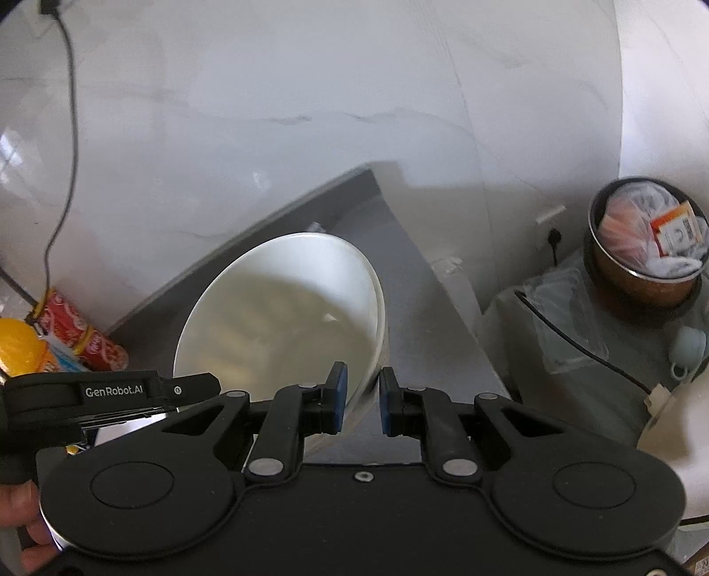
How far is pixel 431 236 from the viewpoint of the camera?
55.8cm

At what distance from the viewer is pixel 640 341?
0.393 m

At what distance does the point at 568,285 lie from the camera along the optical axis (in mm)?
518

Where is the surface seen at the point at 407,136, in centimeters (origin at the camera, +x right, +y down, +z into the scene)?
(6.0, -21.7, 41.9)

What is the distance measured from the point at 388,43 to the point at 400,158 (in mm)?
168

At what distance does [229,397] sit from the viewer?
0.281 ft

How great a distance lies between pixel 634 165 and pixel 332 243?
74.2 centimetres

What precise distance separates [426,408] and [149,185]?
1.442 ft

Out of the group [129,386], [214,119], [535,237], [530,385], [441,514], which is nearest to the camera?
[441,514]

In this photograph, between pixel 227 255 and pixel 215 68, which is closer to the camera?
pixel 215 68

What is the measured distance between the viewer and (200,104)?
30.9cm

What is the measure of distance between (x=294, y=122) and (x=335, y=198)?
0.120 m

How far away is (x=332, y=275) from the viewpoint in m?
0.199

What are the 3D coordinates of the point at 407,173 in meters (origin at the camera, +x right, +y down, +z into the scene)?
(0.064, -0.175, 0.461)

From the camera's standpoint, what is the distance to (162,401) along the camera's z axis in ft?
0.471

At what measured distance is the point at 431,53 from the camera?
338mm

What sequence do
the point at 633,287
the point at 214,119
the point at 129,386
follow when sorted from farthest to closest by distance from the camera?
the point at 633,287 > the point at 214,119 > the point at 129,386

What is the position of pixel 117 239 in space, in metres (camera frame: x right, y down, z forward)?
(-0.366, -0.080, 0.383)

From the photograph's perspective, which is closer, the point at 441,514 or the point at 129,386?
the point at 441,514

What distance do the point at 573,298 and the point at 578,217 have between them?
0.854 feet

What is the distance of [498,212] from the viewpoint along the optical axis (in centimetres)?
56.2

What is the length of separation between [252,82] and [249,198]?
159 millimetres

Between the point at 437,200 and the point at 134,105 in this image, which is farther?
the point at 437,200
